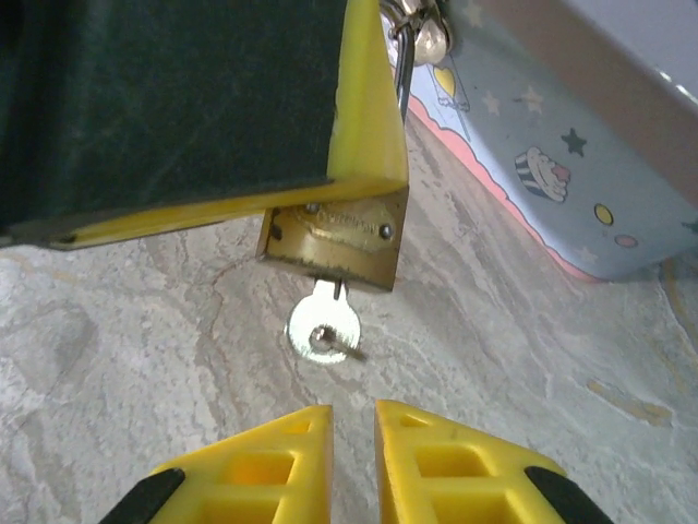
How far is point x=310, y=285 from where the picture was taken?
~5.5 in.
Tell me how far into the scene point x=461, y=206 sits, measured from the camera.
~5.6 in.
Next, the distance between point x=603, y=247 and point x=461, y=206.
~1.8 in.
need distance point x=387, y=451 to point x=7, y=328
~5.6 in.
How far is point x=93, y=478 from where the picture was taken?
~5.1 in.
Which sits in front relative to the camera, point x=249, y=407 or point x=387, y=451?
Point x=387, y=451.
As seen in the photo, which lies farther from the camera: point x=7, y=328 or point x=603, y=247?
Point x=7, y=328.
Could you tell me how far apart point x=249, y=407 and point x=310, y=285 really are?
~1.7 in.
